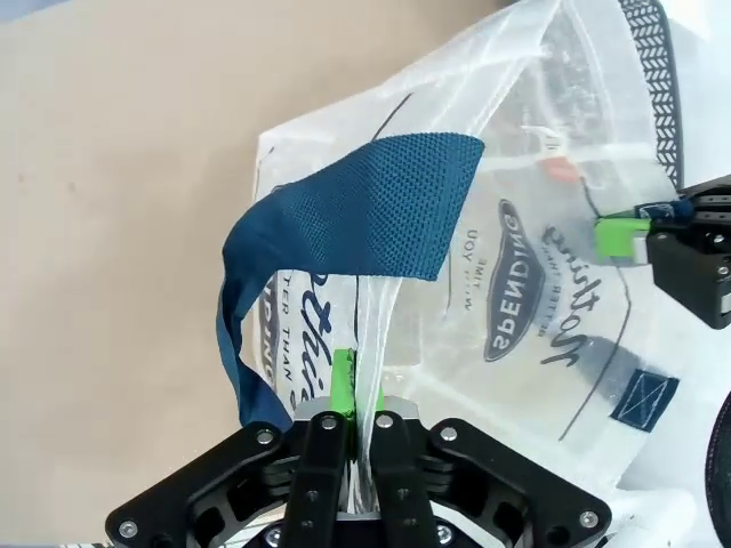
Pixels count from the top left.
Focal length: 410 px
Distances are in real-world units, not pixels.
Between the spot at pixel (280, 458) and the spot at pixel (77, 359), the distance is 340 mm.
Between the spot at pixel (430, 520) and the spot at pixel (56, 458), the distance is 440 mm.
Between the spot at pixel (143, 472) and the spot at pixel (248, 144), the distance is 356 mm.
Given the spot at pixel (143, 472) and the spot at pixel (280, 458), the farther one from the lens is the spot at pixel (143, 472).
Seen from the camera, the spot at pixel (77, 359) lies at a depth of 332 mm.
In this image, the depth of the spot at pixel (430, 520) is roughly 74 mm.
